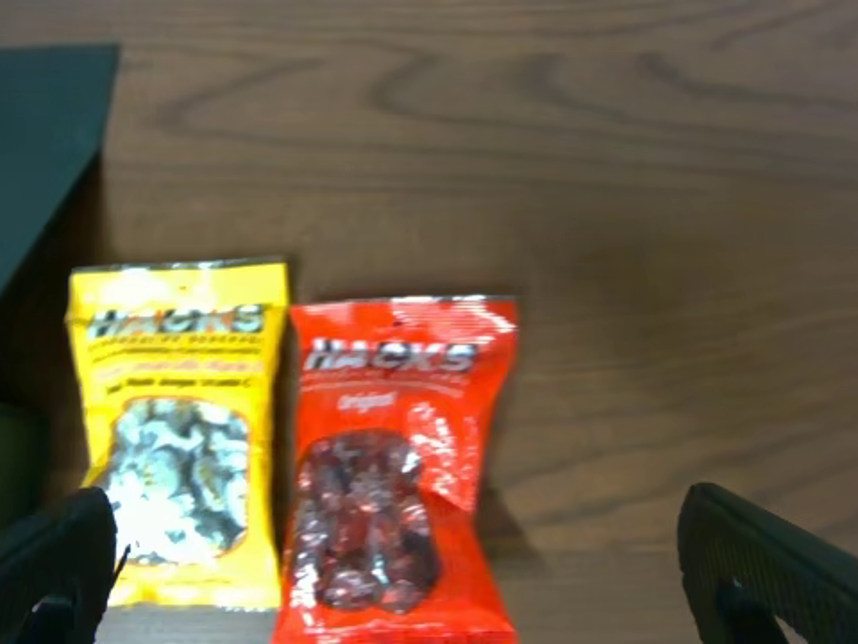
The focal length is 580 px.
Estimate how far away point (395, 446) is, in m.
0.263
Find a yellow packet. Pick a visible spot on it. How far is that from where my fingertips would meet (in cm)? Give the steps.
Where the fingertips would meet: pixel (386, 532), depth ≈ 9.5 cm
Yellow packet: pixel (176, 324), depth ≈ 29.6 cm
Forward = object depth - fingertip depth = 29.6 - 9.5 = 20.1 cm
Right of the fingertips ≈ -10.8 cm
Down from the fingertips ≈ -3.2 cm
Straight-line distance = √(forward² + right² + down²) = √(20.1² + (-10.8)² + (-3.2)²) = 23.0 cm
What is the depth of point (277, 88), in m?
0.363
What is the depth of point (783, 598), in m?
0.071
